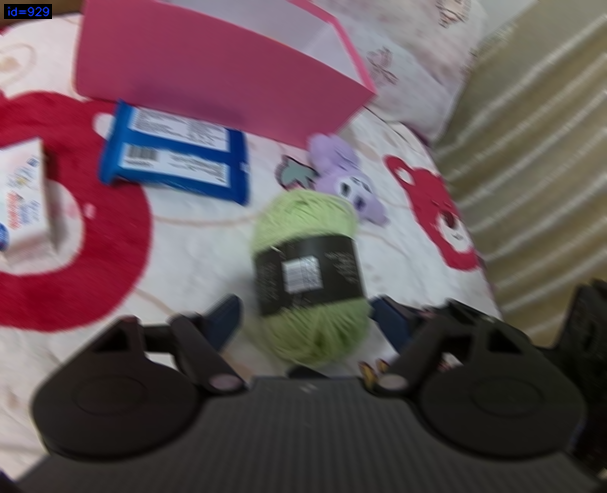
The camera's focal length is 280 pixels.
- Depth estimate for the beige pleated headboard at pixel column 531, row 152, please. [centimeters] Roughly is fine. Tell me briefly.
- I'd say 58 centimetres.
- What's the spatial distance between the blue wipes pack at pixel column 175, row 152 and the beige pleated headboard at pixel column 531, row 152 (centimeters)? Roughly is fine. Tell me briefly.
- approx 84 centimetres
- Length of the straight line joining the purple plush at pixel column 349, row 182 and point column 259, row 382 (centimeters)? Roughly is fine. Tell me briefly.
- About 24 centimetres, straight-line.
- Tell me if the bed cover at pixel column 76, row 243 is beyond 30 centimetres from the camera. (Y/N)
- N
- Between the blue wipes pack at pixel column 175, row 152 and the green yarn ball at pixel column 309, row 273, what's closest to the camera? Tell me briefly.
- The green yarn ball is the nearer one.
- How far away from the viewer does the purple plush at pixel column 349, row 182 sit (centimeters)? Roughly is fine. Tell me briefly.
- 28 centimetres or so.
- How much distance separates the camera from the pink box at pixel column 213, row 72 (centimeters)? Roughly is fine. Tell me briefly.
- It's about 20 centimetres away.
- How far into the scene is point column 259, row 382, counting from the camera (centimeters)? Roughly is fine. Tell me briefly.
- 6 centimetres, roughly.
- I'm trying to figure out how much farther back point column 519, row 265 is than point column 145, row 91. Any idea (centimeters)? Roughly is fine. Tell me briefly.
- 43 centimetres.
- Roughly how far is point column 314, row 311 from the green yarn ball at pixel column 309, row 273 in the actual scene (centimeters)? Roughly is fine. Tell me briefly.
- They're about 2 centimetres apart.
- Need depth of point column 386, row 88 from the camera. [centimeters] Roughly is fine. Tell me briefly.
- It's 45 centimetres away.
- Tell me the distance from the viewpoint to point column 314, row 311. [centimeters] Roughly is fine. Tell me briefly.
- The depth is 16 centimetres.
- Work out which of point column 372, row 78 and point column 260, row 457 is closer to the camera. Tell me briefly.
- Point column 260, row 457 is nearer the lens.
